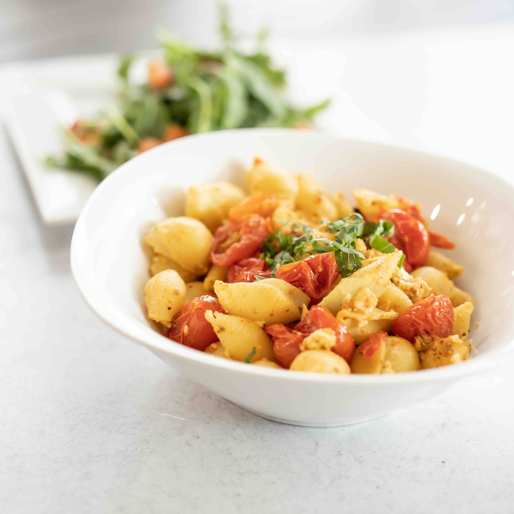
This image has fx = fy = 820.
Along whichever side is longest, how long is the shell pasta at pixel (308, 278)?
13.3 cm
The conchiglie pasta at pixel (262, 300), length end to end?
3.5 cm
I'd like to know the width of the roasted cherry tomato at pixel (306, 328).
2.8 cm
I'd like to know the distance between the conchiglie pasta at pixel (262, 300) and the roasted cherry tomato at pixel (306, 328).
2.1 cm
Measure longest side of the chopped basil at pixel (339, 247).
5.7 cm
